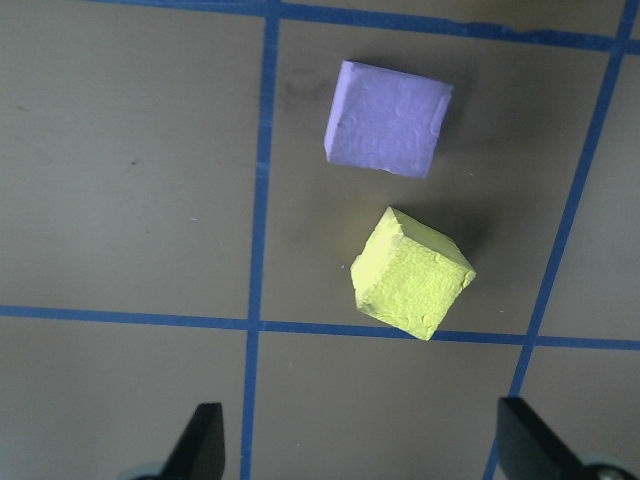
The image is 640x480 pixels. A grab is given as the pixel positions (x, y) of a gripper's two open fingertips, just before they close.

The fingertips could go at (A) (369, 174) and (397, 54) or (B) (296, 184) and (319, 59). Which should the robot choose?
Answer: A

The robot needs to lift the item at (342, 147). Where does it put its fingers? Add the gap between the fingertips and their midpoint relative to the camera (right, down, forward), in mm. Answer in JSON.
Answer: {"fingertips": [[317, 104], [444, 130]], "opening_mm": 86, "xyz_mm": [38, -80, 303]}

